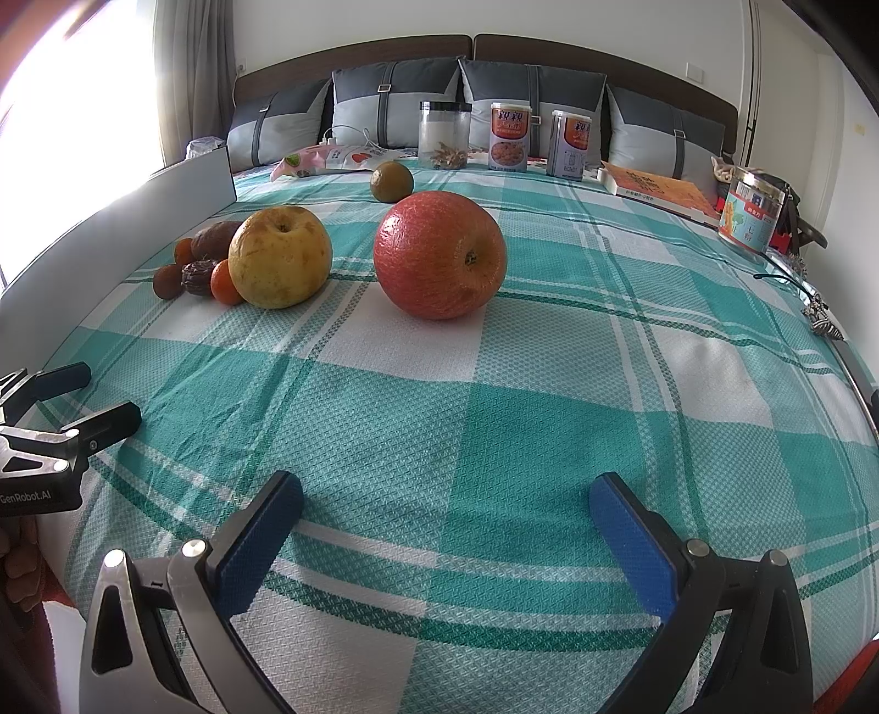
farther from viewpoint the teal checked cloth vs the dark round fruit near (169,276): The dark round fruit.
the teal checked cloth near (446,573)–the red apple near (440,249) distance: 125mm.
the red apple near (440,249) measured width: 64mm.
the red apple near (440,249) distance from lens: 140mm.
